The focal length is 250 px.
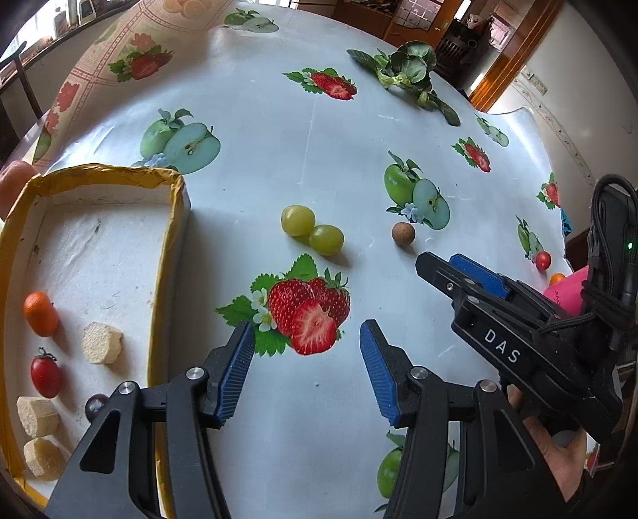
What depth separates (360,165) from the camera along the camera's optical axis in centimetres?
22.8

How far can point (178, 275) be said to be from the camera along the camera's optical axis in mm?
162

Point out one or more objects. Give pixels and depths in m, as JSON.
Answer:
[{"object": "brown round fruit", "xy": [403, 232], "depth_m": 0.201}]

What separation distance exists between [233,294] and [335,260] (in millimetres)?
83

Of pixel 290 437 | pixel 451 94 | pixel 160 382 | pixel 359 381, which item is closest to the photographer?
pixel 160 382

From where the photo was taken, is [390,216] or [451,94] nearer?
[390,216]

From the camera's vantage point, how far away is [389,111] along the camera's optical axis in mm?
265

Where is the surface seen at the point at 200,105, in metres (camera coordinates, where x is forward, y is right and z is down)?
(0.205, -0.113, -0.167)

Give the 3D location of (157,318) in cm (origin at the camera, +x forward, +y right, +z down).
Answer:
(11.3, -8.1, 3.0)

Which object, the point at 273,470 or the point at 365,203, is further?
the point at 365,203

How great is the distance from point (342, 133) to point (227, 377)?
9.54 inches

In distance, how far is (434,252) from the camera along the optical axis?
0.22 m

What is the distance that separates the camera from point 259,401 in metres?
0.14

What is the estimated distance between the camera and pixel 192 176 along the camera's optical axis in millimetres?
191

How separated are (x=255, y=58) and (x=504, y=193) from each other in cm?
42.0

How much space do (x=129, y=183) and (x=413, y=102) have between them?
38.6 cm

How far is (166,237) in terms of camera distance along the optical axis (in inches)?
5.08

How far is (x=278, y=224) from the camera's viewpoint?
19.5 centimetres
